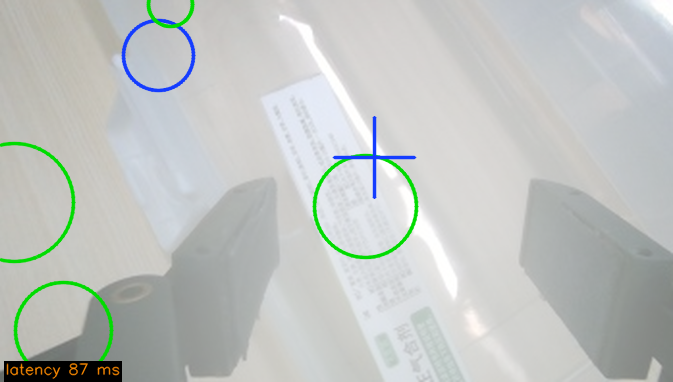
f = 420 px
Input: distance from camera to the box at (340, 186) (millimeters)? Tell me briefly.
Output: Estimated at 152 millimetres.
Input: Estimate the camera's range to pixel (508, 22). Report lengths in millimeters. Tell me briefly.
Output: Depth: 276 millimetres.
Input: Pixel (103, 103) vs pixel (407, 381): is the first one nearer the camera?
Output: no
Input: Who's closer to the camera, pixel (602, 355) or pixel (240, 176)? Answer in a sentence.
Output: The closer one is pixel (602, 355).
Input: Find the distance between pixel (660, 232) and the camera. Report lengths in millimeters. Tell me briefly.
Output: Approximately 249 millimetres.
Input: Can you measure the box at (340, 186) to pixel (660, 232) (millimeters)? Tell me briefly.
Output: Approximately 225 millimetres.
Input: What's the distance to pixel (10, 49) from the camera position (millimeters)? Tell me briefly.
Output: Maybe 268 millimetres.
